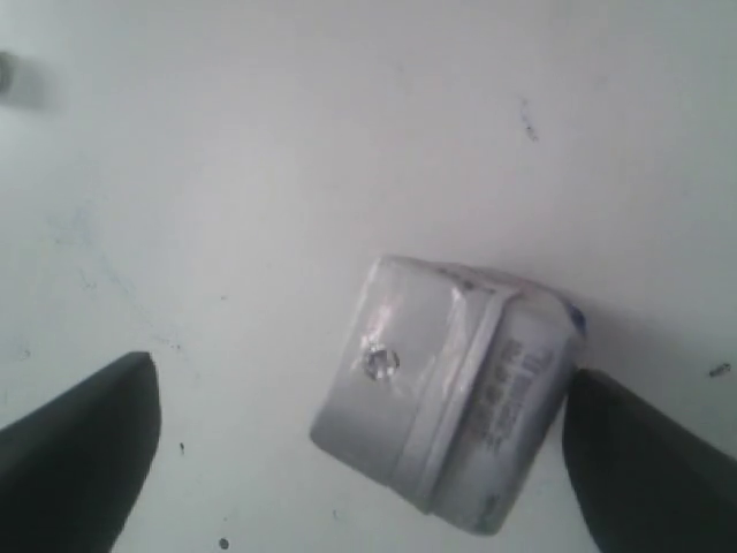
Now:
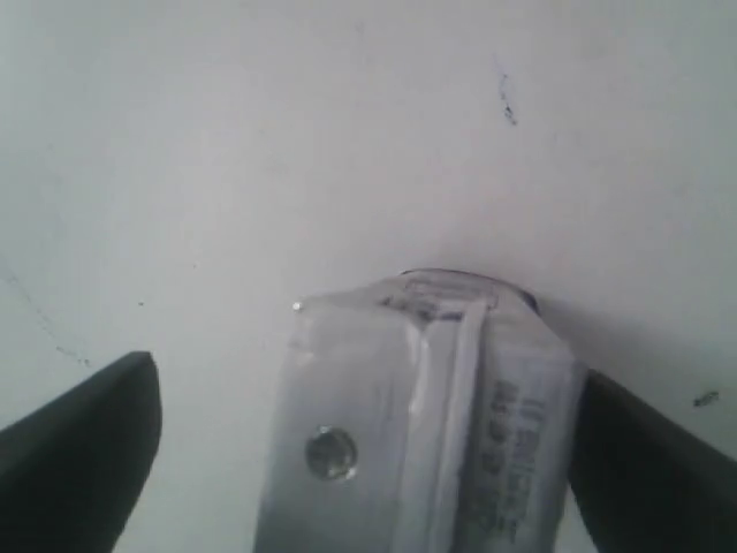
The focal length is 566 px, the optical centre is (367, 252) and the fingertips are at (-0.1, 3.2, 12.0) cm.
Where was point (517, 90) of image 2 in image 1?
[536, 113]
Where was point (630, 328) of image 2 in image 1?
[646, 319]
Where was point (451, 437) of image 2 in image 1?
[469, 367]
